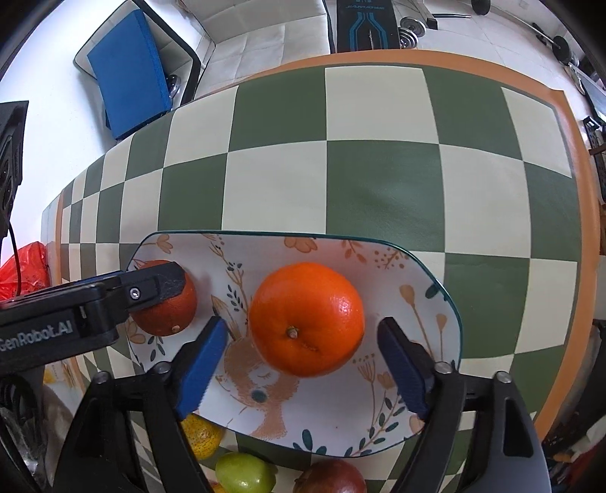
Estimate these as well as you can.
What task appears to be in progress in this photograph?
Picking up or placing fruit with a gripper.

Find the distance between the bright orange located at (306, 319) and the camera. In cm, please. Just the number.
10.0

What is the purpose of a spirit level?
A spirit level is used to check whether a surface is perfectly horizontal or vertical.

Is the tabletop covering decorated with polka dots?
No, it is not.

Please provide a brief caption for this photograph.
A gripper reaches over an orange fruit on a decorated plate atop a checkered table.

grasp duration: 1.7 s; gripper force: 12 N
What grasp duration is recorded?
1.7 s

